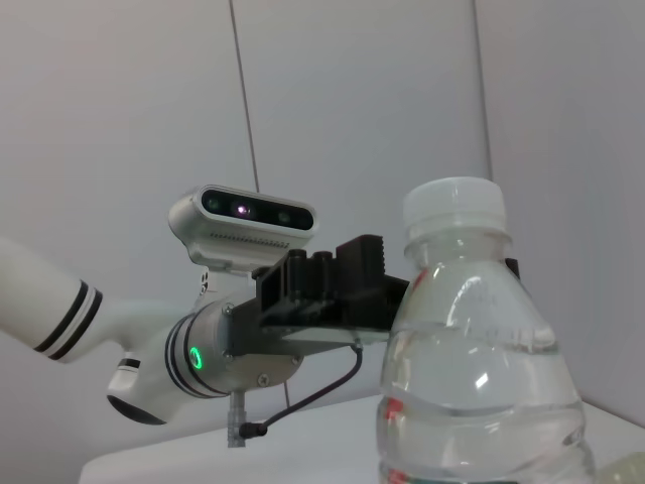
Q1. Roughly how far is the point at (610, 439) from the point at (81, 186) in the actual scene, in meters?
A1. approx 0.668 m

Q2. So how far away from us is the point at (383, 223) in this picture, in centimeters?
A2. I'd say 85.0 cm.

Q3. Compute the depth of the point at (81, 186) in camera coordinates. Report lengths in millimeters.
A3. The depth is 752 mm.

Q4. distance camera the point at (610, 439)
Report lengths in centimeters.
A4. Roughly 64.9 cm from the viewpoint.

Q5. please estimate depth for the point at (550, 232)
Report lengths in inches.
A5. It's about 30.1 in away.

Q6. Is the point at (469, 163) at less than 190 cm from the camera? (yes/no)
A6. Yes

